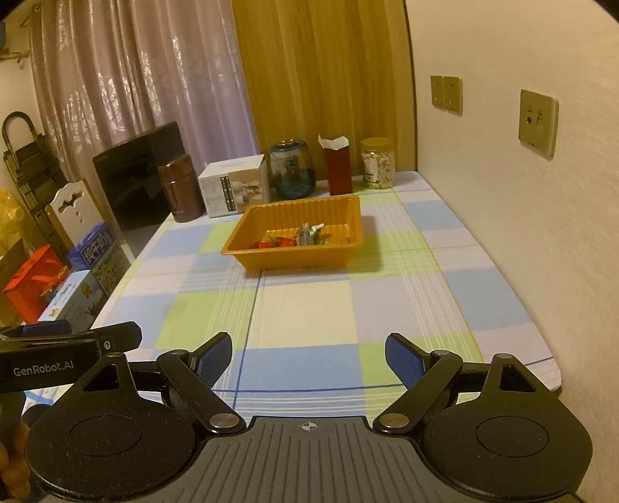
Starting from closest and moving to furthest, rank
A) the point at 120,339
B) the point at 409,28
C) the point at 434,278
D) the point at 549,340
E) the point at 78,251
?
the point at 120,339, the point at 549,340, the point at 434,278, the point at 409,28, the point at 78,251

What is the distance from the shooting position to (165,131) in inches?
38.94

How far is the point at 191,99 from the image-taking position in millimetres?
1423

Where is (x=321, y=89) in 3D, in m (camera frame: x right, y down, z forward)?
(0.038, -0.524, 0.740)

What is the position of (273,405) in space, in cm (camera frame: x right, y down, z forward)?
(-4.5, 17.9, 34.5)

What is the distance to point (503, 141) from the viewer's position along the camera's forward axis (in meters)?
0.382

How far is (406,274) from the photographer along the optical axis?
1.670 ft

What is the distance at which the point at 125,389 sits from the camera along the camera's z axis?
0.200 ft

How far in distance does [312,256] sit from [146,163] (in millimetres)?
826

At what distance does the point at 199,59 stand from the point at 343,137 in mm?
1227

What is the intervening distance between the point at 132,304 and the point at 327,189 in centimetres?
62.6

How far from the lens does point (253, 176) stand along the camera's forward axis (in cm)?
74.9

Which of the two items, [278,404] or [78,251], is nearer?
[278,404]

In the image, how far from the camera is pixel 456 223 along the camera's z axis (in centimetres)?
61.4

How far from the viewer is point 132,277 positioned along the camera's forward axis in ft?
2.093

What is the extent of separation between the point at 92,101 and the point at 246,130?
3.855 feet

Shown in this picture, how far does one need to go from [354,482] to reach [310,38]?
91.7 centimetres

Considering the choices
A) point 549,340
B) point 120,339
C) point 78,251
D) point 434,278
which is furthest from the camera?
point 78,251

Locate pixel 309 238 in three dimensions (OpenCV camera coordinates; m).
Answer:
(0.002, -0.057, 0.566)

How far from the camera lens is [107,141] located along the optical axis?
4.939 feet

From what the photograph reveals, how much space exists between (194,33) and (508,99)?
1.705m

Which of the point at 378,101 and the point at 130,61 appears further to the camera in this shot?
the point at 130,61

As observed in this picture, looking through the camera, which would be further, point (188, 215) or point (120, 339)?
point (188, 215)
